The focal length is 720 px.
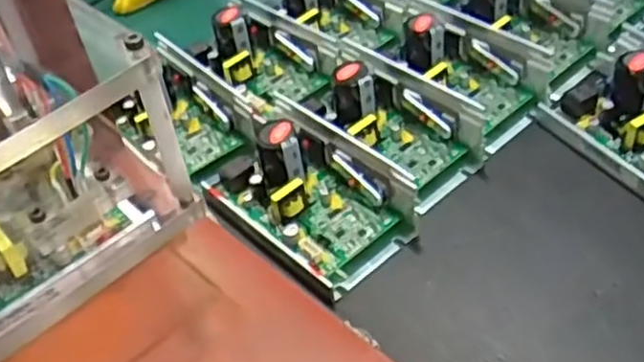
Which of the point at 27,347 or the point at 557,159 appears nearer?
the point at 27,347

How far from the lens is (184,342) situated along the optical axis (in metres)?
0.317

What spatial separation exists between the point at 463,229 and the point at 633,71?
14.7 cm

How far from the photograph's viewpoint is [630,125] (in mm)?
462

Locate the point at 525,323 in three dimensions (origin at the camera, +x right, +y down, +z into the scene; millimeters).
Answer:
(113, 79, 402)

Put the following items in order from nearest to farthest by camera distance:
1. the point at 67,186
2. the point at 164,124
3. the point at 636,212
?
the point at 164,124 → the point at 67,186 → the point at 636,212

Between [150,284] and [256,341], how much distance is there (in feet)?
0.188

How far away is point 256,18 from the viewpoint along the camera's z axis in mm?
582

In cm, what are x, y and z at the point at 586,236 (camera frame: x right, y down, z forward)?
(16.2, 3.4, 44.5)

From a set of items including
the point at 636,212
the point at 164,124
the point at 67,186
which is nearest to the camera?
the point at 164,124

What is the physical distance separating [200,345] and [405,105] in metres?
0.248

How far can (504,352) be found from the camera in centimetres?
39.2

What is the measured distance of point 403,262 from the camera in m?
0.440

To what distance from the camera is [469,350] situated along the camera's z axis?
0.395 m

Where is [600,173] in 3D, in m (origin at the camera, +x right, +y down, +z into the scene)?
(0.180, -0.005, 0.471)

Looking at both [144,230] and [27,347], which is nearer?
[27,347]

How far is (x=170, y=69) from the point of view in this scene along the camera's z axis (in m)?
0.555

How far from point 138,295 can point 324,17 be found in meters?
0.361

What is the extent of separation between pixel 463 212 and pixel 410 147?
58 mm

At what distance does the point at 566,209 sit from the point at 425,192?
89 mm

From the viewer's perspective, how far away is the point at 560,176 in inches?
18.80

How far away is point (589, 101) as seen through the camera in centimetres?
48.8

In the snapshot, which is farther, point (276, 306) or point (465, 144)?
point (465, 144)
